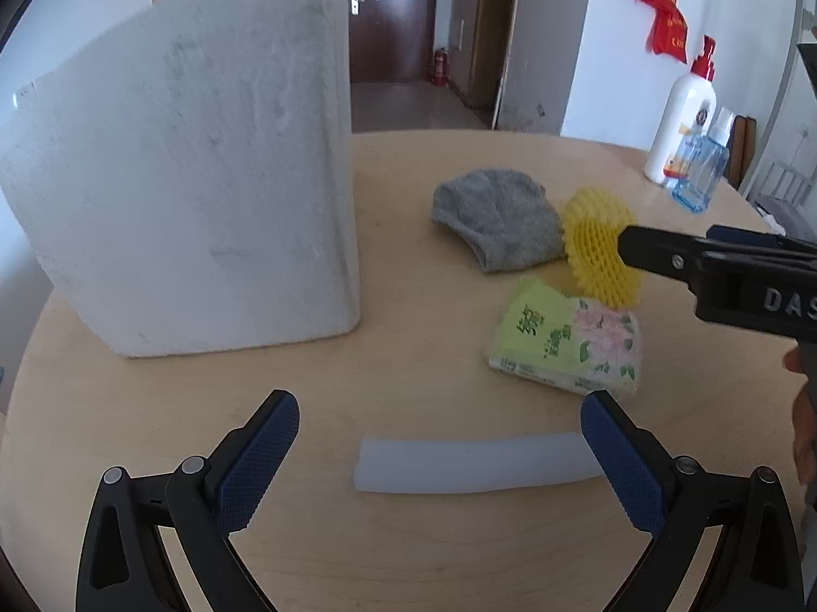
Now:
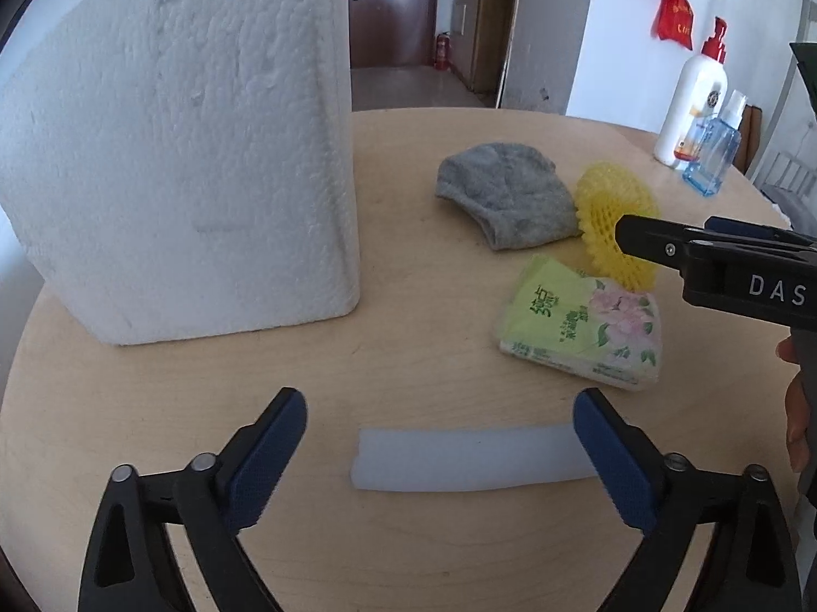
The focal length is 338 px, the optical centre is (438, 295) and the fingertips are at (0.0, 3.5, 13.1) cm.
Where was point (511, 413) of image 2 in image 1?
[500, 423]
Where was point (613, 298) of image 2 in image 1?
[596, 317]
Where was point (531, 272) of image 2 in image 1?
[519, 293]
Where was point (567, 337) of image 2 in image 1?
[550, 353]
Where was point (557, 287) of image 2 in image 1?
[542, 307]
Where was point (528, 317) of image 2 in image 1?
[515, 335]
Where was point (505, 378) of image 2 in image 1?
[494, 392]
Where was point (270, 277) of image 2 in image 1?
[278, 297]
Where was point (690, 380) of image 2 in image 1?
[670, 392]
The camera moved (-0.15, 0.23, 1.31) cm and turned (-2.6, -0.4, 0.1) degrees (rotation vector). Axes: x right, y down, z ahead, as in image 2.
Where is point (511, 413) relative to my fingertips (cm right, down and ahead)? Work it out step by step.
In image 1: (500, 423)
Lens distortion: small
With the camera's turn undone = (500, 423) rotated by (2.6, 0.4, -0.1) degrees = (502, 406)
Shift in x = 502 − 511 = -9 px, too small to triangulate
Depth by eye ≈ 12.7 cm
Right of the camera ≈ 2.9 cm
Down from the camera ≈ 4.7 cm
Offset = (right, down, depth) − fingertips = (2.9, 4.7, 12.7) − (0.0, 3.5, 13.1) = (2.9, 1.2, -0.4) cm
Would the fingertips close on that exact spot? maybe
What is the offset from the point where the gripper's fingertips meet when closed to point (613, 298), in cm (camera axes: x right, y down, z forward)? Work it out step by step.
In image 1: (596, 317)
Lens distortion: too large to triangulate
Depth by eye ≈ 14.5 cm
Right of the camera ≈ 8.3 cm
Down from the camera ≈ 0.2 cm
Offset = (right, down, depth) − fingertips = (8.3, 0.2, 14.5) − (0.0, 3.5, 13.1) = (8.3, -3.3, 1.4) cm
Would the fingertips close on that exact spot? no
